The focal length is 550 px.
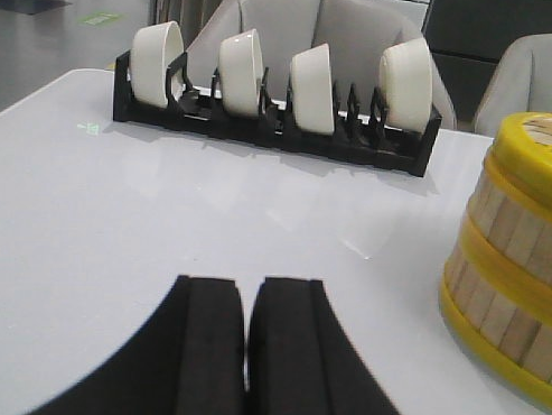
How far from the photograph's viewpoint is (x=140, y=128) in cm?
68.4

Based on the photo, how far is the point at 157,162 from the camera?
607 millimetres

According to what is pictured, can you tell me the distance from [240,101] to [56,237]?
31.9 centimetres

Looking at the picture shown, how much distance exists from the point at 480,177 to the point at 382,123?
0.30 m

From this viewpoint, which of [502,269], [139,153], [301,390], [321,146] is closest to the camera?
[301,390]

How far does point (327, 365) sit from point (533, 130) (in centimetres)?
37.5

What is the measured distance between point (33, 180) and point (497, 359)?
1.398 feet

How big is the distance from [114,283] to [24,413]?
12.5 cm

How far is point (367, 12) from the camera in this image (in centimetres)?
99.6

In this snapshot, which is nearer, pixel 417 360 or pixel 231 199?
pixel 417 360

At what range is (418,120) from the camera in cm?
68.0

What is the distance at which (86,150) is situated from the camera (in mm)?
598

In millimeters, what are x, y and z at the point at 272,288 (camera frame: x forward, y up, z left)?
(110, -16, 1)

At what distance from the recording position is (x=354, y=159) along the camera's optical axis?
2.290 ft

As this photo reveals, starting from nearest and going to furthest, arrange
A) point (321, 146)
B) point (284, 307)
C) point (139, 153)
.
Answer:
point (284, 307)
point (139, 153)
point (321, 146)

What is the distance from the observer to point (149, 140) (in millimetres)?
653

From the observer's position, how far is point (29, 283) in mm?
388

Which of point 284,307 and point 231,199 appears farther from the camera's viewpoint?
point 231,199

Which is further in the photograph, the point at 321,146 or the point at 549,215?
the point at 321,146

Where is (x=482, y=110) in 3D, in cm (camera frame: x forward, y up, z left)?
(98.7, 17.1, -36.1)

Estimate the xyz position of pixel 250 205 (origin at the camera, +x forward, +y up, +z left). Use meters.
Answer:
(0.554, 0.002, 0.026)

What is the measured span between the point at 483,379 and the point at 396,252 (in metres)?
0.16

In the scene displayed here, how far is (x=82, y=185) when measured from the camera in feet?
1.73
